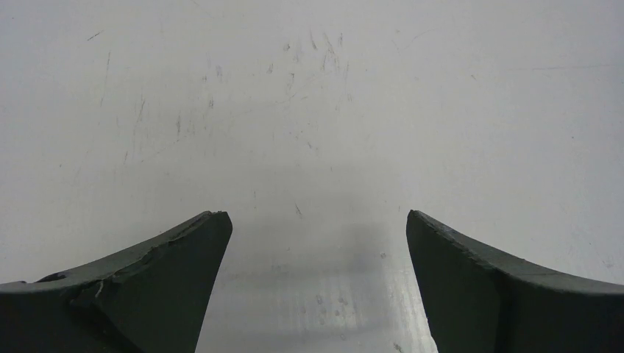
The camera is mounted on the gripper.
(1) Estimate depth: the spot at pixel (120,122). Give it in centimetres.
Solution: around 22.7 centimetres
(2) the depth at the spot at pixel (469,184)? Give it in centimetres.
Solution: around 21.2 centimetres
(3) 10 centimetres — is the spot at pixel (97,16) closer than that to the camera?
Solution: no
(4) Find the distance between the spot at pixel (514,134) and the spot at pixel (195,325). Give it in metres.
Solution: around 0.227 metres
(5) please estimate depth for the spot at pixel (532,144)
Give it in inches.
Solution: around 8.6 inches
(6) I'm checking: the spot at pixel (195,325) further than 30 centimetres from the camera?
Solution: no
